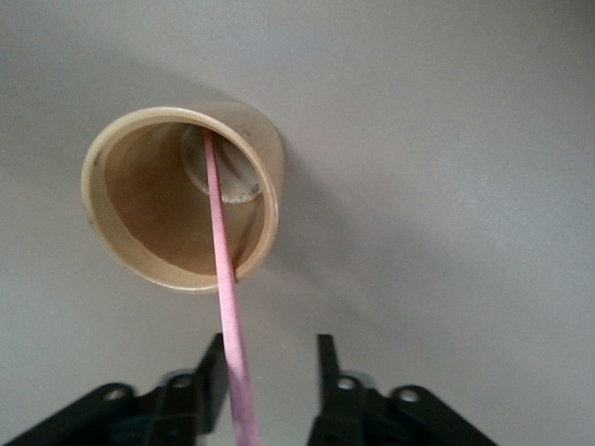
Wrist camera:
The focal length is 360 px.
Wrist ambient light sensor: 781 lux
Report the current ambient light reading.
781 lux
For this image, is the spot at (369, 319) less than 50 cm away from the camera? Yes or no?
yes
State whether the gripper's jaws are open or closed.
Open.
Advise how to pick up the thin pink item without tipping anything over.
Grip it gently and lift slowly.
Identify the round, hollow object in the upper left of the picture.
It is a light brown, wooden-looking cup.
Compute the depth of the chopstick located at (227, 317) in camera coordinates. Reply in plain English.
Maybe 14.1 cm.
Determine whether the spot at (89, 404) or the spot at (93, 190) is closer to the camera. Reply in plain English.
The nearer one is the spot at (89, 404).
